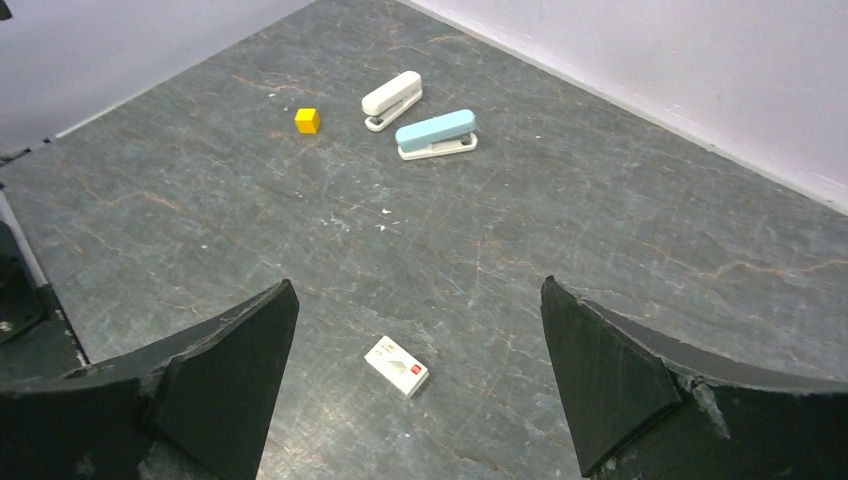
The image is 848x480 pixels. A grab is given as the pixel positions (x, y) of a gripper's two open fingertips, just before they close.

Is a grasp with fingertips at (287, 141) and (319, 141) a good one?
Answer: No

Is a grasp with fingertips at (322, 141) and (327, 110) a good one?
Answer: No

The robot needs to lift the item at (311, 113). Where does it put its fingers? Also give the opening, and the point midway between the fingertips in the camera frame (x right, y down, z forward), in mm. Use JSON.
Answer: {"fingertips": [[290, 126], [329, 126]], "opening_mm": 59, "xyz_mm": [-163, -167, 628]}

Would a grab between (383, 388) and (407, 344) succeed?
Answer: Yes

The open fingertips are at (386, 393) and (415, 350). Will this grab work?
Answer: Yes

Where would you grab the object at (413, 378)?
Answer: [[380, 389], [414, 348]]

